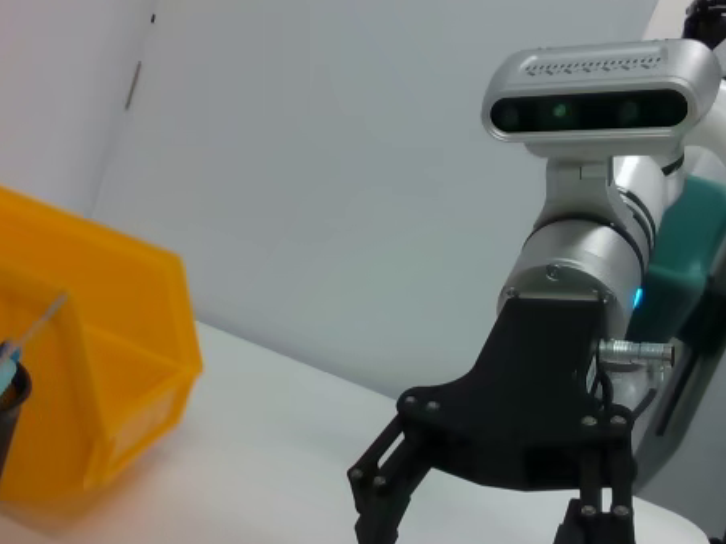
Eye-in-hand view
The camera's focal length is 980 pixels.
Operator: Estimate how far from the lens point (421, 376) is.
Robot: 884 millimetres
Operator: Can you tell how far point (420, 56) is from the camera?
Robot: 842 millimetres
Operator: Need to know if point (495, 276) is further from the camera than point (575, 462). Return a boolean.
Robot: true
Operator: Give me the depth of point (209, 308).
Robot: 906 millimetres
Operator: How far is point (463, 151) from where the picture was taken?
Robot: 848 millimetres
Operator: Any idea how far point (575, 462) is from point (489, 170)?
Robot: 483 millimetres
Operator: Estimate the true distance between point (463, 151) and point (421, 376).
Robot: 204 millimetres
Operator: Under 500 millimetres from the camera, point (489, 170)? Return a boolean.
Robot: false
